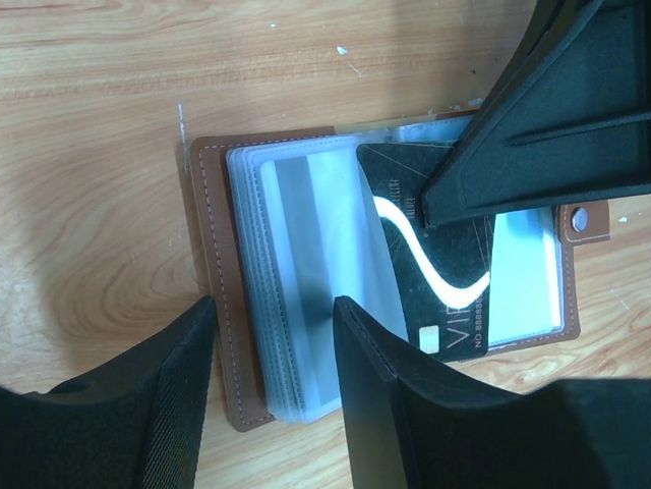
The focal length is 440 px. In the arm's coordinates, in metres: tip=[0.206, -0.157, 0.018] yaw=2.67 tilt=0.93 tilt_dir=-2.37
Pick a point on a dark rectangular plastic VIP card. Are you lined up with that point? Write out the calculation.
Dark rectangular plastic VIP card: pixel (441, 255)
Where the gripper would land if lowered straight down: (278, 303)
Offset right in the image ≈ 0.064 m
Offset up in the image ≈ 0.018 m
Image right, in the arm's axes = (cos(yaw), sin(yaw)) = (cos(2.67), sin(2.67)) = (-0.891, 0.454)
Image up, in the arm's axes = (-sin(yaw), cos(yaw)) = (-0.454, -0.891)
Move = offset right × image right + offset up × image up = 0.064 × (-0.891, 0.454) + 0.018 × (-0.454, -0.891) = (-0.065, 0.013) m
Target = tip + move = (0.206, -0.157) + (-0.065, 0.013) = (0.141, -0.144) m
Distance to move = √((-0.065)² + 0.013²) = 0.066 m
Lined up (within 0.02 m)? 0.066 ≥ 0.02, so no
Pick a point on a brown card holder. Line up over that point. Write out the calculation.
Brown card holder: pixel (249, 415)
Where the gripper would land if lowered straight down: (278, 303)
Offset right in the image ≈ -0.006 m
Offset up in the image ≈ -0.040 m
Image right, in the arm's axes = (cos(yaw), sin(yaw)) = (cos(2.67), sin(2.67)) = (-0.891, 0.454)
Image up, in the arm's axes = (-sin(yaw), cos(yaw)) = (-0.454, -0.891)
Move = offset right × image right + offset up × image up = -0.006 × (-0.891, 0.454) + (-0.040) × (-0.454, -0.891) = (0.024, 0.033) m
Target = tip + move = (0.206, -0.157) + (0.024, 0.033) = (0.230, -0.124) m
Distance to move = √(0.024² + 0.033²) = 0.041 m
Lined up before the move (within 0.02 m)? 0.041 ≥ 0.02, so no
